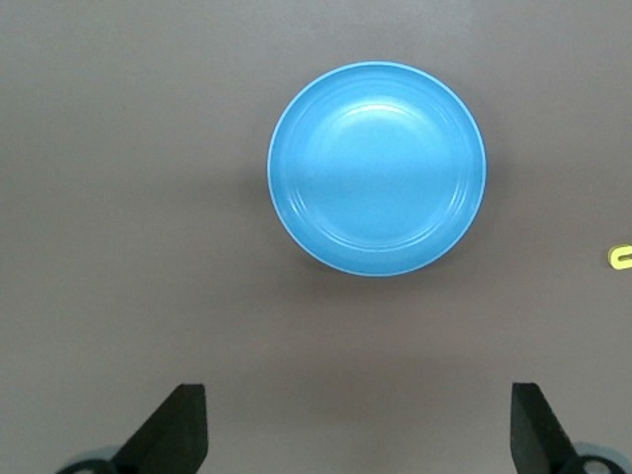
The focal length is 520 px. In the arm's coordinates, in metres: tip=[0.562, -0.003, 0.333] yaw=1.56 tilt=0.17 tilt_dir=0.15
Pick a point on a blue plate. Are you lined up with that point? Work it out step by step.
Blue plate: at (378, 163)
Going straight down, the gripper lands at: (371, 176)
Gap right in the image ≈ 0.007 m
Gap up in the image ≈ 0.012 m
Image right, in the arm's axes = (cos(yaw), sin(yaw)) = (cos(1.56), sin(1.56)) = (0.011, 1.000)
Image up, in the arm's axes = (-sin(yaw), cos(yaw)) = (-1.000, 0.011)
Move = gap right · image right + gap up · image up = 0.007 · (0.011, 1.000) + 0.012 · (-1.000, 0.011) = (-0.012, 0.007) m
Target = tip + move = (0.562, -0.003) + (-0.012, 0.007) = (0.550, 0.004) m
Distance to move = √((-0.012)² + 0.007²) = 0.014 m
Lined up (within 0.02 m)? 0.014 < 0.02, so yes
